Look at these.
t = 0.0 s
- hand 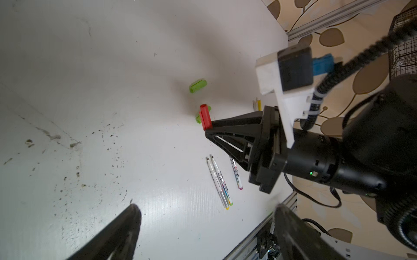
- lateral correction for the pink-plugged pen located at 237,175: 0.073m to the right
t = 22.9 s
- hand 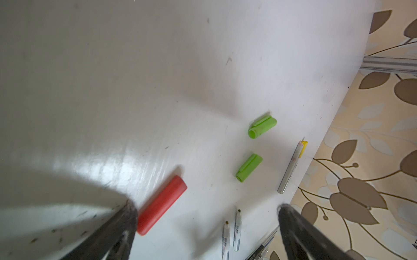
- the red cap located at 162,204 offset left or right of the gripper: 0.034m to the left
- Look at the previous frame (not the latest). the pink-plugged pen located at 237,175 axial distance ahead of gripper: 0.213m
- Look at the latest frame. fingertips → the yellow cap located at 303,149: 0.328m
